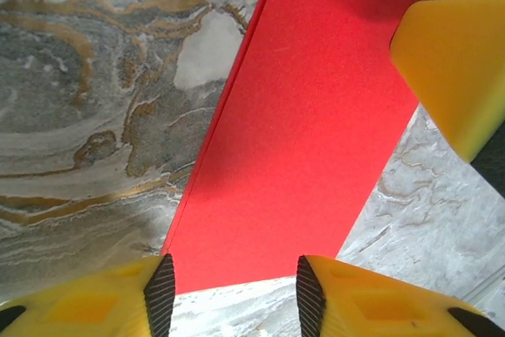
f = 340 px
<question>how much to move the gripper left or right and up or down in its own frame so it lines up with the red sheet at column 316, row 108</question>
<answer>Right by 25 mm and up by 36 mm</answer>
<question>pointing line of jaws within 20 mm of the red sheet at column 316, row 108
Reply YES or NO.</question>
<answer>NO</answer>
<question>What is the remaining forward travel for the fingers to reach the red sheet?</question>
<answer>About 32 mm</answer>
